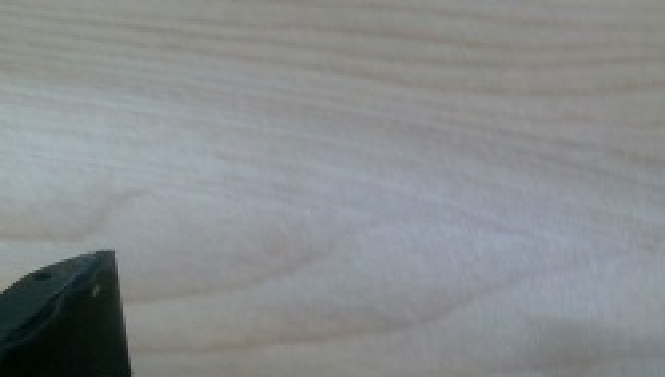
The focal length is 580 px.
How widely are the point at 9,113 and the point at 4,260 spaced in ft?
0.117

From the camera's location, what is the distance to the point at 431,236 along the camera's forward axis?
125 millimetres

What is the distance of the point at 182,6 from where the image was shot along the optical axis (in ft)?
0.486

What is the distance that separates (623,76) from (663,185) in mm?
27

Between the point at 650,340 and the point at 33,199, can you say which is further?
the point at 33,199

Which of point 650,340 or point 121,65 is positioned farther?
point 121,65

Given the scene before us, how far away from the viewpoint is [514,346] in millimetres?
117

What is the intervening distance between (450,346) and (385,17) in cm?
7.8

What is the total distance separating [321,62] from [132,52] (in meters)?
0.046

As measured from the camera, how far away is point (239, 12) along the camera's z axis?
14.6 centimetres

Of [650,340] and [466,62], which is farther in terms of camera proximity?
[466,62]

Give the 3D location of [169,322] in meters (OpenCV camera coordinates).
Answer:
(-0.035, 0.029, 0.125)

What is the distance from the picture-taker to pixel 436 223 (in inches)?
4.96

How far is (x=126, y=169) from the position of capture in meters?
0.136

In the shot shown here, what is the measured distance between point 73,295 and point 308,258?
0.058m

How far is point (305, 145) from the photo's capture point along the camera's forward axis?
5.28 inches

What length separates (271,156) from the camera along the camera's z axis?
0.134 m

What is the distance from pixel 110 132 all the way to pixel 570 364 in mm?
115

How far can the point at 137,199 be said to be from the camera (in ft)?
0.440

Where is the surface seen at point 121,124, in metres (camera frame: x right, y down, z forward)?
(-0.049, -0.015, 0.140)

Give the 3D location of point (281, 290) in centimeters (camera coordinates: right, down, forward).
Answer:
(-1.1, 2.2, 12.5)
